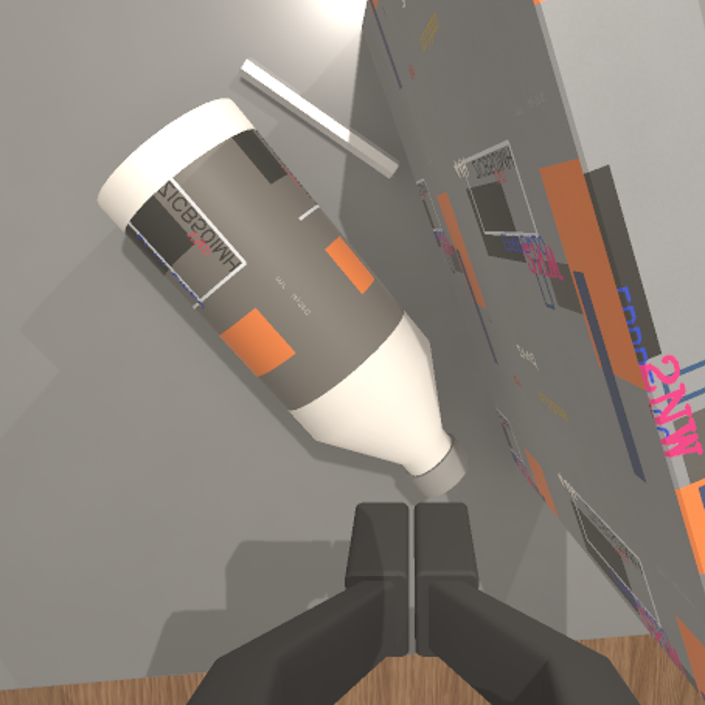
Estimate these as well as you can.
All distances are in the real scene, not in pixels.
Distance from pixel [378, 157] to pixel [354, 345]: 10.1 centimetres
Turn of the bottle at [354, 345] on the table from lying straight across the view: 50 deg
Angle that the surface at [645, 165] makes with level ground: 0 deg
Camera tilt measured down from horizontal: 78 deg
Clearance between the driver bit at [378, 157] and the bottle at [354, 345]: 2.3 centimetres
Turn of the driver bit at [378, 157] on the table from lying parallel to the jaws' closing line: 34 deg
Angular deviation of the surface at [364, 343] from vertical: 68 deg
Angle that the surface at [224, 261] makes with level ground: 11 deg
